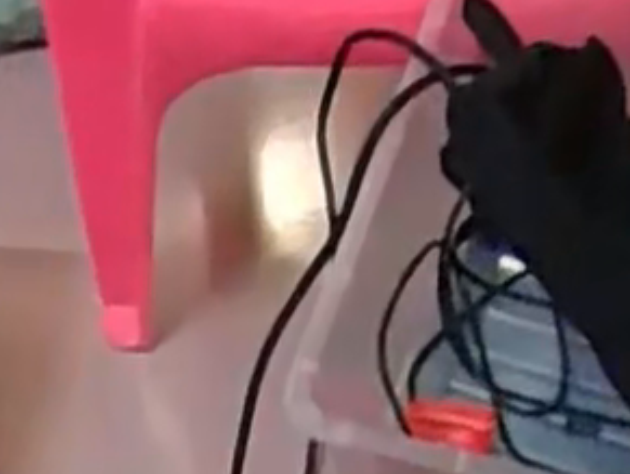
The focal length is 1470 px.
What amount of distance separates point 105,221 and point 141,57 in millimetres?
153

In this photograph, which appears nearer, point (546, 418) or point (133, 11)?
point (546, 418)

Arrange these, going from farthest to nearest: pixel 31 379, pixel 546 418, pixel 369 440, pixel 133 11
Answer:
pixel 31 379 > pixel 133 11 > pixel 546 418 > pixel 369 440

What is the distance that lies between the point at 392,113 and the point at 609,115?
0.117 metres

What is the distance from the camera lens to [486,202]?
2.405 ft

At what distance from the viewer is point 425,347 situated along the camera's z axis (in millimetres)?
737

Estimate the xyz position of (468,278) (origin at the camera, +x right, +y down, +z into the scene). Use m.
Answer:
(0.080, 0.021, 0.759)

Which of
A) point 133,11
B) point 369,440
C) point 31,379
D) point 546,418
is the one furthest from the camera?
point 31,379

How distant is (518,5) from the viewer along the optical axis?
2.341ft

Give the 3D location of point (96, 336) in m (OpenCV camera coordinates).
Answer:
(-0.141, 0.064, 0.961)

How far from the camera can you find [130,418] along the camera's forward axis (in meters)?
0.937

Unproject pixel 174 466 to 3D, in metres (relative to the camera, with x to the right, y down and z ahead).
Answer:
(-0.088, 0.144, 0.928)

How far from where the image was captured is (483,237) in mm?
749

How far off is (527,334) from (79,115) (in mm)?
296

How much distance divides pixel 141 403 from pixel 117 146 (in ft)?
0.564

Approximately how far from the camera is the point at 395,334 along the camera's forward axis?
731 mm

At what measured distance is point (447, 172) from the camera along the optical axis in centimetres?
71.8

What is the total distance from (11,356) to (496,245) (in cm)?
34.3

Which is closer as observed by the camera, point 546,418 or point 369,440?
point 369,440

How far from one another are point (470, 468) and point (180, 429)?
16.23 inches

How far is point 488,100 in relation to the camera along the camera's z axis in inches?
26.95

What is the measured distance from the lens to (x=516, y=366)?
727mm

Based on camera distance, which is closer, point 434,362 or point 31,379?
point 434,362
